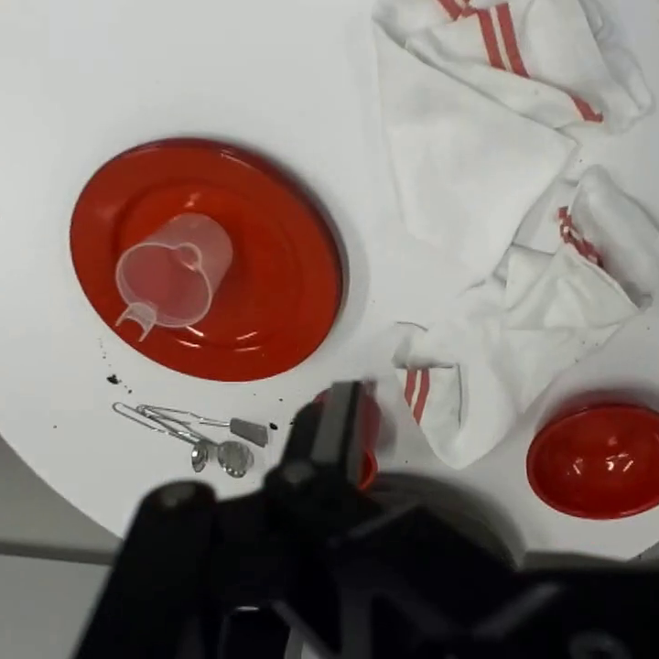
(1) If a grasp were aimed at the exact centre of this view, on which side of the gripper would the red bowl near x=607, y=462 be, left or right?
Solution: Right
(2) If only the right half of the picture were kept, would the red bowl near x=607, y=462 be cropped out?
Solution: No
